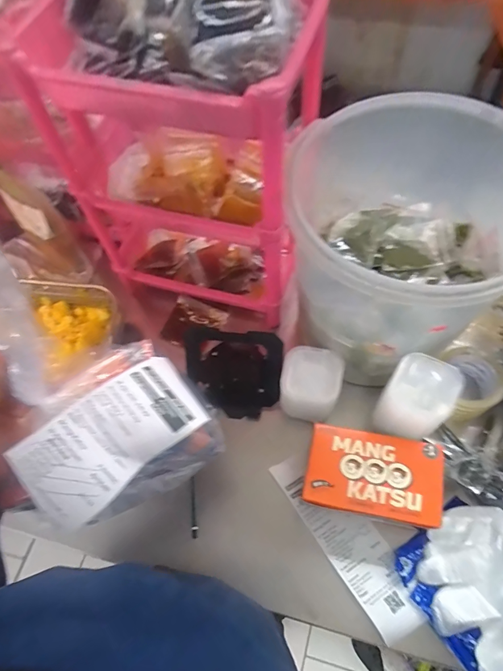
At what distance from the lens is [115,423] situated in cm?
31.6

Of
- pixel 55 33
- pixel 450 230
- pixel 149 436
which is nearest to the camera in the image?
pixel 149 436

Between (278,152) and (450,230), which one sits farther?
(450,230)

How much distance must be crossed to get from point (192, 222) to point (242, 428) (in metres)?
0.300

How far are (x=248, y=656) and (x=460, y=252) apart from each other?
0.568 metres

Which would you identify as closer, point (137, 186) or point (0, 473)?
point (0, 473)

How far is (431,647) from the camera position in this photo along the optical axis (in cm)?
39.4

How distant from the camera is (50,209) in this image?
643 millimetres

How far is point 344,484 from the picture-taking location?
1.490 feet

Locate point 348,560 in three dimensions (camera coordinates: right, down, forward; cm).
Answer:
(13.0, 30.4, 44.9)

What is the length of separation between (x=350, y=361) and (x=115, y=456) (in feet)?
1.150

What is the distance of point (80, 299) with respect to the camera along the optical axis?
67.2 centimetres

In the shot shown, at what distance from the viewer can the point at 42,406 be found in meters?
0.303

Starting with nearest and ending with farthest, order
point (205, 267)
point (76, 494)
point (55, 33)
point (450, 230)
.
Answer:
point (76, 494)
point (55, 33)
point (450, 230)
point (205, 267)

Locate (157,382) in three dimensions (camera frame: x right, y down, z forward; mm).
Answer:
(-86, 47, 344)

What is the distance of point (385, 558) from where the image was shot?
0.449m

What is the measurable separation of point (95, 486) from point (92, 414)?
5.9 cm

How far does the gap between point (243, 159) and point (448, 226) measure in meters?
0.308

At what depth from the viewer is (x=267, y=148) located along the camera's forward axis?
425mm

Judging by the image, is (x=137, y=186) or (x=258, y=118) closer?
(x=258, y=118)

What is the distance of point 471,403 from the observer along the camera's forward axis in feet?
1.751

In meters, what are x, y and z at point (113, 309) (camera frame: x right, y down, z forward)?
(-0.232, -0.031, 0.660)

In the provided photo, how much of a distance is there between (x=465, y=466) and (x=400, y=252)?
0.314 metres
